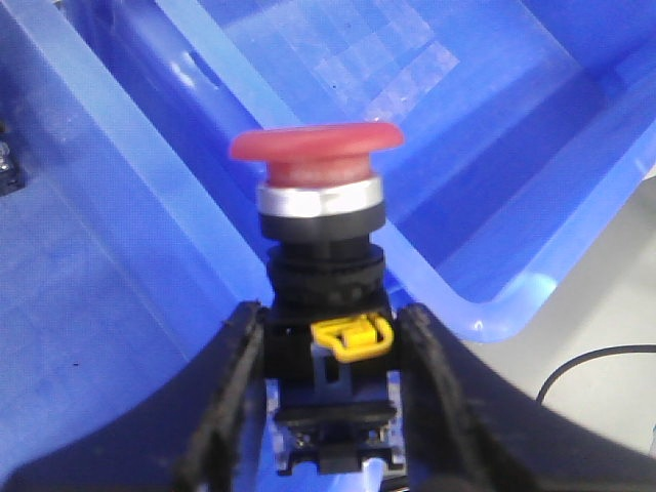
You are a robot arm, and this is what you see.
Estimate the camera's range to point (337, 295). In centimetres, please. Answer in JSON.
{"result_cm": 11.0}
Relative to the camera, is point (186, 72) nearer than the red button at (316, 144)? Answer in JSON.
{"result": false}
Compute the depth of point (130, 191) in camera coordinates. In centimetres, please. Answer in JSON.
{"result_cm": 19.8}
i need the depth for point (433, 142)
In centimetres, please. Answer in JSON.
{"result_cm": 43.9}
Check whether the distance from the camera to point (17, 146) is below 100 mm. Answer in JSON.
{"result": false}
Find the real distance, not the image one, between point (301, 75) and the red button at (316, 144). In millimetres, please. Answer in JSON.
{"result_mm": 330}
